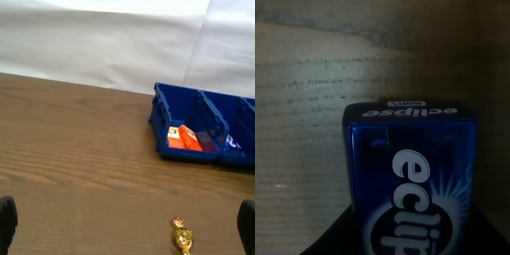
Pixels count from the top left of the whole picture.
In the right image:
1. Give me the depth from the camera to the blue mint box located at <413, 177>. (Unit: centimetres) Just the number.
6.6
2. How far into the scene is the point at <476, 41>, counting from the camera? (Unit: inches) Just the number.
3.3
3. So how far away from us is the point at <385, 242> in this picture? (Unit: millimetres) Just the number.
65
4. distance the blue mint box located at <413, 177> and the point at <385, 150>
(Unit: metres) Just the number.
0.011
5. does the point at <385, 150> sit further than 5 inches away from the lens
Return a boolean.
False
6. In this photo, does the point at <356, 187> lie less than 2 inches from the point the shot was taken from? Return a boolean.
False
